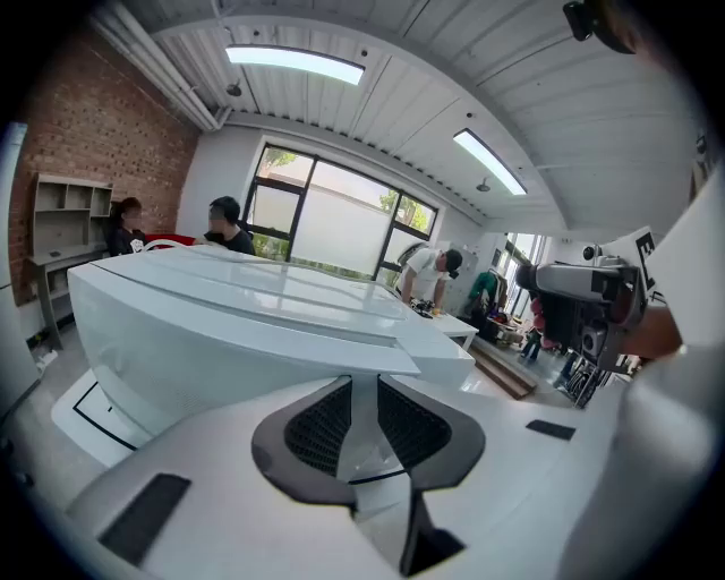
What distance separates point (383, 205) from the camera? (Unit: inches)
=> 121.8
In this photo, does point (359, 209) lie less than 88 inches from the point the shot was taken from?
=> No
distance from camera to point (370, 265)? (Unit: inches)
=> 134.6
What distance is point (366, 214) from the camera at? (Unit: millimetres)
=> 3067
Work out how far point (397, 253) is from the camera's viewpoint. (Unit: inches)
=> 137.1
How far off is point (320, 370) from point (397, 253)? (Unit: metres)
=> 3.578
